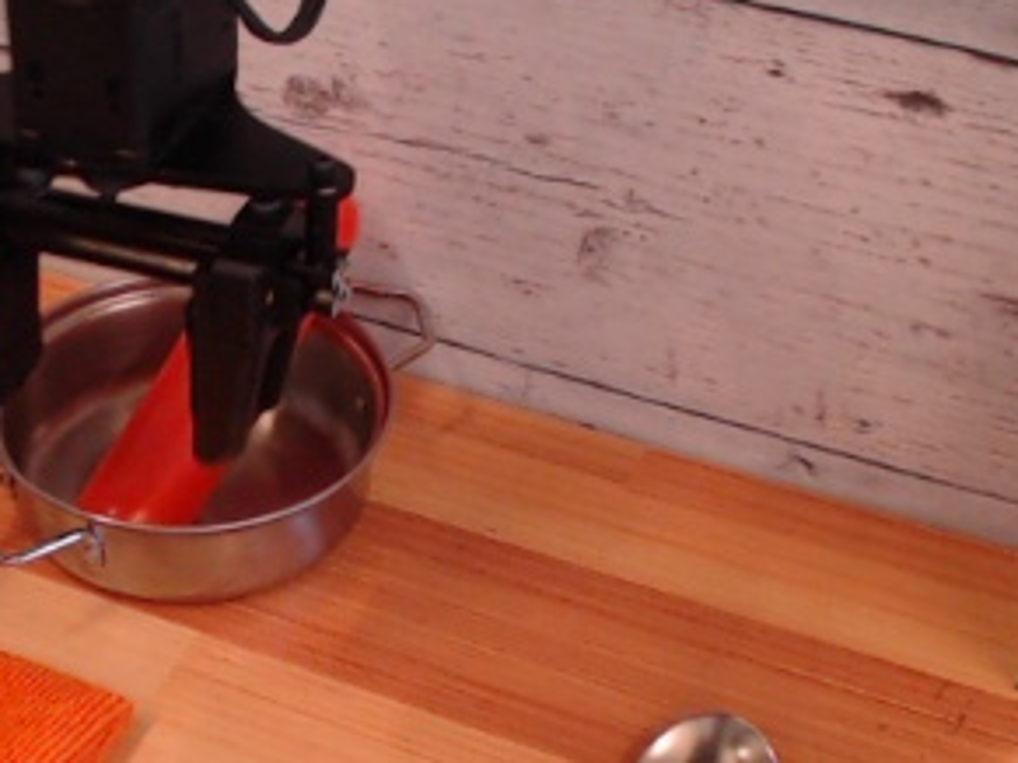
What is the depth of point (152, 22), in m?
0.389
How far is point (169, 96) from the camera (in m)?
0.405
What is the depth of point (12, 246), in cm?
43.7
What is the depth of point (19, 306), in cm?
46.1
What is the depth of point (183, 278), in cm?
42.3
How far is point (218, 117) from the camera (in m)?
0.418
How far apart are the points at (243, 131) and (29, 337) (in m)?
0.079
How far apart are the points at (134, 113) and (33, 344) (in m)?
0.086
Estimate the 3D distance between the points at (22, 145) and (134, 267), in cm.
3.3
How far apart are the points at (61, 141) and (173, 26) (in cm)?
3.0
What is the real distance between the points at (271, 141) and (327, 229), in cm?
2.1
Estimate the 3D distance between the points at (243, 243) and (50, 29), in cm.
5.3
